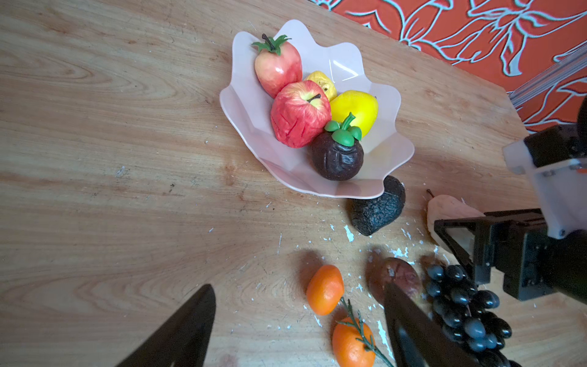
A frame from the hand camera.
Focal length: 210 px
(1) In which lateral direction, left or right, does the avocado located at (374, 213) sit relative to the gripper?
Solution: Right.
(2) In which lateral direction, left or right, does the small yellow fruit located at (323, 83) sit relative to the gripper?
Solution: Right.
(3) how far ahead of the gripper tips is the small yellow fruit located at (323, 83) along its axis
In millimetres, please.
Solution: 232 millimetres.
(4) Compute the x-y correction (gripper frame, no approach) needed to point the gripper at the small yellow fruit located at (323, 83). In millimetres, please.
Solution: Right: 35 millimetres / up: 69 millimetres.
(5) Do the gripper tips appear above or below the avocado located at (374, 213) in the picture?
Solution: Below.
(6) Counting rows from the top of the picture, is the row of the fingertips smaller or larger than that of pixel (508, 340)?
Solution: Smaller.
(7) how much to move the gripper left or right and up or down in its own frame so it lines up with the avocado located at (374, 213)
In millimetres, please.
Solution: Right: 91 millimetres / down: 57 millimetres.
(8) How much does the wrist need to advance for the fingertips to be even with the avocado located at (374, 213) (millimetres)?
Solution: 136 millimetres.
